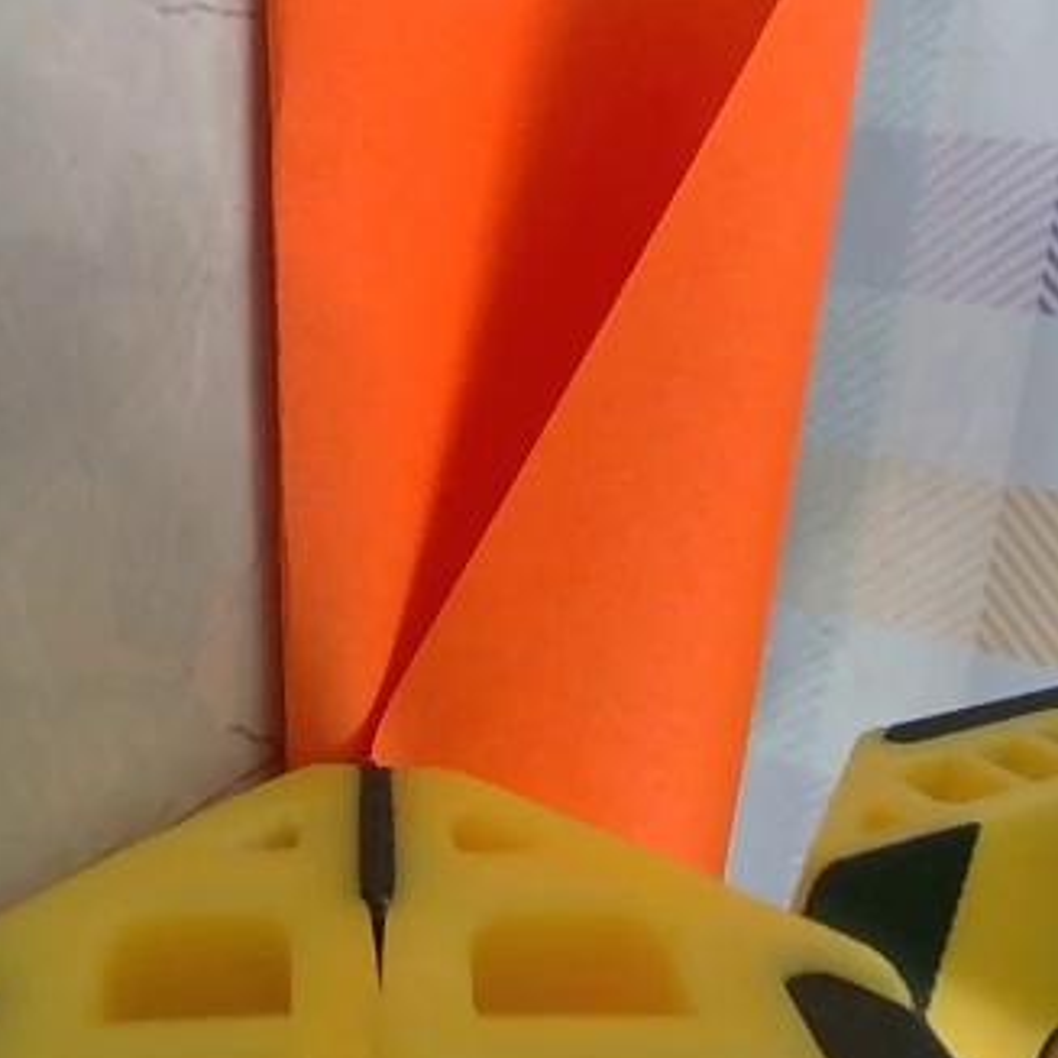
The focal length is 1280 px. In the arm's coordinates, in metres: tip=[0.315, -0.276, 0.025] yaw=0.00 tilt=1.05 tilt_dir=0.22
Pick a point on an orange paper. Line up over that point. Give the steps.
Orange paper: pixel (558, 186)
Going straight down, the gripper lands at: (286, 807)
Gap right in the image ≈ 0.026 m
Gap up in the image ≈ 0.045 m
Image right, in the arm's axes = (cos(yaw), sin(yaw)) = (cos(0.00), sin(0.00)) = (1.000, 0.000)
Image up, in the arm's axes = (-sin(yaw), cos(yaw)) = (0.000, 1.000)
Move = gap right × image right + gap up × image up = 0.026 × (1.000, 0.000) + 0.045 × (0.000, 1.000) = (0.026, 0.045) m
New position = tip + move = (0.315, -0.276) + (0.026, 0.045) = (0.341, -0.231) m
Distance to move = √(0.026² + 0.045²) = 0.052 m
Lined up already (within 0.02 m)? 0.052 ≥ 0.02, so no
